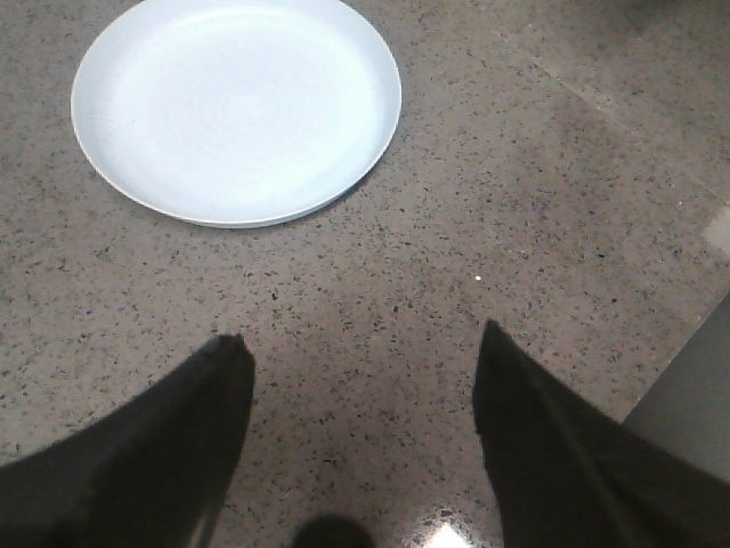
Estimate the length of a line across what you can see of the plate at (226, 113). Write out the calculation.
True size ≈ 18.1 cm
Opposite edges: (72, 113), (399, 113)
Size in pixels = 399 - 72 = 327 px
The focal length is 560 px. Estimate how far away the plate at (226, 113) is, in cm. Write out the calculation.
Distance = focal length * true size / size in pixels = 560 * 18.1 / 327 = 31.0 cm
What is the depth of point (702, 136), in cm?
35.1
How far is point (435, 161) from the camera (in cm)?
33.0
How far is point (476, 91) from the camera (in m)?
0.358
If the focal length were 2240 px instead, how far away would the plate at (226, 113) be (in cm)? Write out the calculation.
Distance = focal length * true size / size in pixels = 2240 * 18.1 / 327 = 124.0 cm
